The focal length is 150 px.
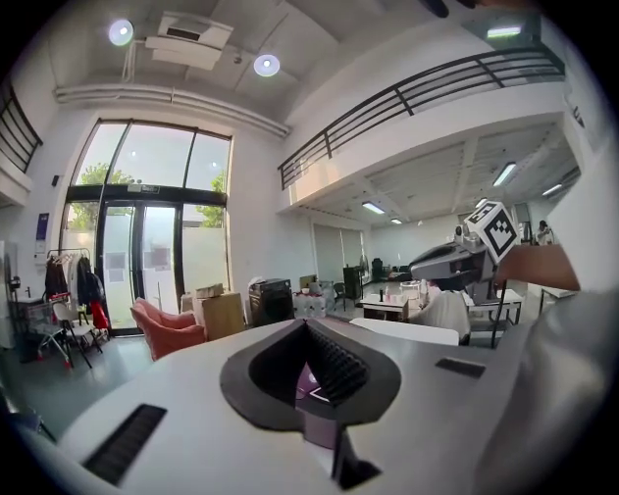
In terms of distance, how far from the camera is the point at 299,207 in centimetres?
418.5

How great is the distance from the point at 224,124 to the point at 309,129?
2175 mm

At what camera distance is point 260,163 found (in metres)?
3.457

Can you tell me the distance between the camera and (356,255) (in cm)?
630.0

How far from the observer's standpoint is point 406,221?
5.555 meters

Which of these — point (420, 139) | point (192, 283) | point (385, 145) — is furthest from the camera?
point (192, 283)

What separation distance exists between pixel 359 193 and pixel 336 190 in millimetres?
631

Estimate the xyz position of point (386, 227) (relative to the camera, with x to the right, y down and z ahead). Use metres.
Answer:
(3.362, -0.849, 5.997)

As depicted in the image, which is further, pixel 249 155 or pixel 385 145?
pixel 249 155

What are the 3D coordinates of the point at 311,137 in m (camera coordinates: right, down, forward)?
(0.065, -2.644, 3.073)

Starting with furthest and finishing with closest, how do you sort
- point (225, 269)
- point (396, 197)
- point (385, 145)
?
point (396, 197) > point (225, 269) > point (385, 145)

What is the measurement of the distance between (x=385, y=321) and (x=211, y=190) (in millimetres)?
3732

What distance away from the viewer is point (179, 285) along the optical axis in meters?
2.147

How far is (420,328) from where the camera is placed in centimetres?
61.9

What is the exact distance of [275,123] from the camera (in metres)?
3.275

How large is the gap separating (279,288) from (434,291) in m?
2.590

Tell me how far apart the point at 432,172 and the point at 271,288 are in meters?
3.840

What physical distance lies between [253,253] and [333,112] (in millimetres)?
3632

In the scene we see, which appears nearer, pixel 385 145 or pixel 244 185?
pixel 385 145

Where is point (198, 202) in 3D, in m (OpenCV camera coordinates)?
(-2.293, -0.943, 2.555)

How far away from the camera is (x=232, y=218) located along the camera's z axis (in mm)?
2851

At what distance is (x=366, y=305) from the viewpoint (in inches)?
79.90
